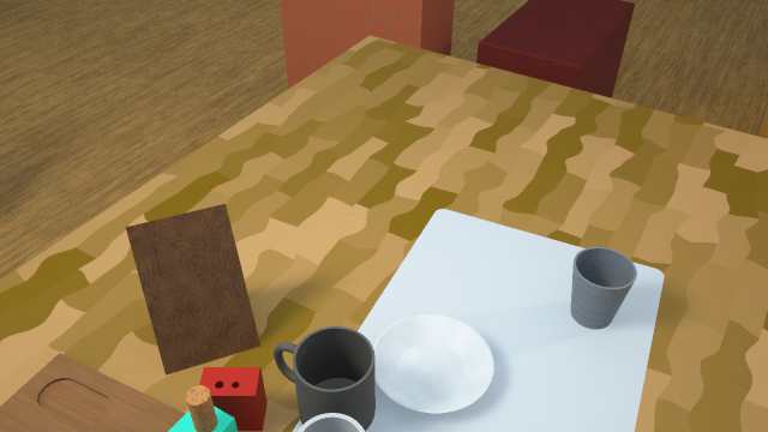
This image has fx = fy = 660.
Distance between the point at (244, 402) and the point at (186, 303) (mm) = 157 mm
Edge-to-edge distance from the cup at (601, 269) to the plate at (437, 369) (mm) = 130 mm
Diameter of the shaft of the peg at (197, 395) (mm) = 22 mm
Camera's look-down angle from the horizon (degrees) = 39°
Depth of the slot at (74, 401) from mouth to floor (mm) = 4 mm
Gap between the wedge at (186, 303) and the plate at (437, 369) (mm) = 142 mm
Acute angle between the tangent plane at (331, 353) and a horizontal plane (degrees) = 90°
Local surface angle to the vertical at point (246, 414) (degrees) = 0°
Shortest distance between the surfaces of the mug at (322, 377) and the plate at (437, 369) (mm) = 6 mm
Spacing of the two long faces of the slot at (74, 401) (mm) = 44 mm
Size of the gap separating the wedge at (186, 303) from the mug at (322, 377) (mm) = 72 mm
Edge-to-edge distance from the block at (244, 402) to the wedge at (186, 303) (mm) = 60 mm
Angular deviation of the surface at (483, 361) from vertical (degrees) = 57°
